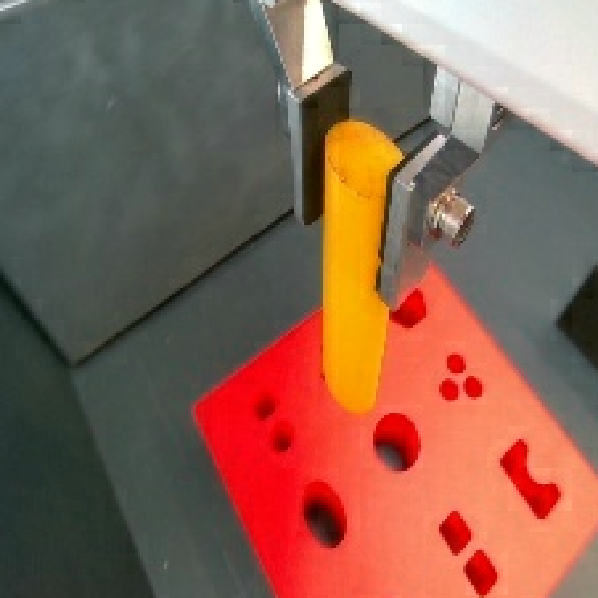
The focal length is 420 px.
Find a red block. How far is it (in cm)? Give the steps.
Position in the image: (440, 519)
Edge pixels: (274, 585), (532, 392)
Apparent span = √((532 - 274)² + (585 - 392)²) = 322 px
Actual span ≈ 22.8 cm
Depth = focal length × actual span / apparent span = 420 × 22.8 / 322 = 29.7 cm
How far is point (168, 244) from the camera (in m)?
0.400
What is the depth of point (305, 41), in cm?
13.3
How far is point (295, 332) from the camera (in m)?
0.349
